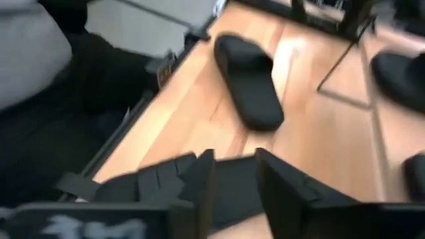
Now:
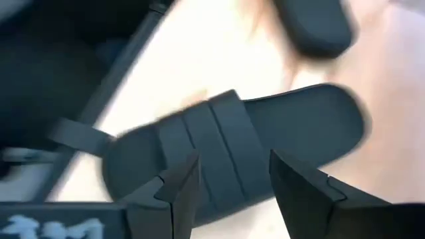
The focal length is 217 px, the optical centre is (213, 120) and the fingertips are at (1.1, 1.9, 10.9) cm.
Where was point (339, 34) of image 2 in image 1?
[273, 116]
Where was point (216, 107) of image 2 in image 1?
[179, 162]
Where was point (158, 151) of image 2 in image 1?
[135, 192]
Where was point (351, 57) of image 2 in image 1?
[284, 131]
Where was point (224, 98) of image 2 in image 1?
[185, 157]
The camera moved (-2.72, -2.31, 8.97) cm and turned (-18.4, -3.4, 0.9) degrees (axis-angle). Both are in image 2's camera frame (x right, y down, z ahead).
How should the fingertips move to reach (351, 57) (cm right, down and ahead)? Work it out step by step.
In image 1: (284, 131)
Lens distortion: small
Corrected for the turn = (284, 131) rotated by (18.4, 3.4, -0.9) degrees = (301, 58)
Parallax in x = 301 - 351 = -50 px
Pixels from centre = 301 - 213 = 88 px
Depth = (focal length · move right - pixels from centre · move ahead) / parallax = (217 · (-2.72) - 88 · 8.97) / (-50) = (-590.24 - 789.36) / (-50) = -1379.6 / (-50) = 27.6 cm
Right of the camera ≈ 17.8 cm
Down from the camera ≈ -8.1 cm
Offset = (right, down, depth) - fingertips = (17.8, -8.1, 27.6) - (1.1, 1.9, 10.9) = (16.7, -10.0, 16.7) cm
Would closing now pinch that exact spot? no
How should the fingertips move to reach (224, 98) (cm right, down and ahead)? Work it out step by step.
In image 1: (185, 157)
Lens distortion: small
Corrected for the turn = (185, 157) rotated by (18.4, 3.4, -0.9) degrees = (198, 87)
Parallax in x = 198 - 224 = -26 px
Pixels from centre = 198 - 213 = -15 px
Depth = (focal length · move right - pixels from centre · move ahead) / parallax = (217 · (-2.72) - (-15) · 8.97) / (-26) = (-590.24 - (-134.55)) / (-26) = -455.69 / (-26) = 17.5 cm
Right of the camera = (x - centre x) · depth / focal length = (224 - 213) · 17.5 / 217 = 0.9 cm
Down from the camera = (y - centre y) · depth / focal length = (98 - 120) · 17.5 / 217 = -1.8 cm
Offset = (right, down, depth) - fingertips = (0.9, -1.8, 17.5) - (1.1, 1.9, 10.9) = (-0.2, -3.7, 6.6) cm
Would closing now pinch that exact spot? no
